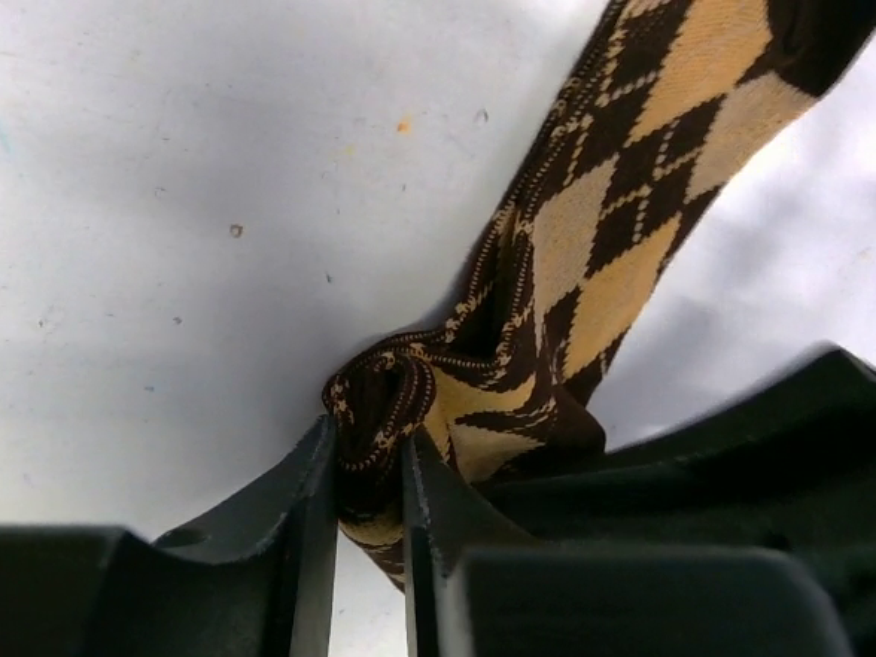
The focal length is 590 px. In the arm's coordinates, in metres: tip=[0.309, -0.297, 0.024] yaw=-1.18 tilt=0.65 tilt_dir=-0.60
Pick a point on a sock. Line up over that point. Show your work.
Sock: at (678, 88)
Going straight down, the gripper lands at: (347, 402)
Offset right in the picture ≈ 0.098 m
Offset up in the picture ≈ 0.075 m
Picture right, in the arm's axes = (cos(yaw), sin(yaw)) = (cos(-1.18), sin(-1.18)) = (0.381, -0.925)
Picture up, in the arm's axes = (-sin(yaw), cos(yaw)) = (0.925, 0.381)
Move = offset right × picture right + offset up × picture up = 0.098 × (0.381, -0.925) + 0.075 × (0.925, 0.381) = (0.107, -0.062) m
Goal = tip + move = (0.309, -0.297) + (0.107, -0.062) = (0.416, -0.359) m
Distance to move = √(0.107² + (-0.062)²) = 0.124 m
Already lined up (within 0.02 m)? 0.124 ≥ 0.02, so no
